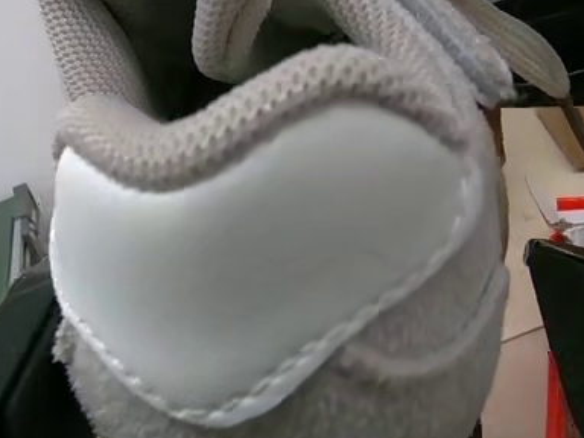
Measured from the camera, point (358, 105) is 56 millimeters away.
Measured from the camera, point (158, 428) is 61 millimeters away.
A string stretched from point (158, 428) to point (55, 374) would measure 16 millimeters.
Along the camera's viewing axis, point (55, 374) is 69 millimeters out.
The real-world distance between point (69, 111) and point (37, 418) is approximately 34 millimeters.
A straight line from point (358, 105) to point (297, 76) would be 6 millimeters long.
The z-distance from the camera to point (297, 76) is 55 millimeters.
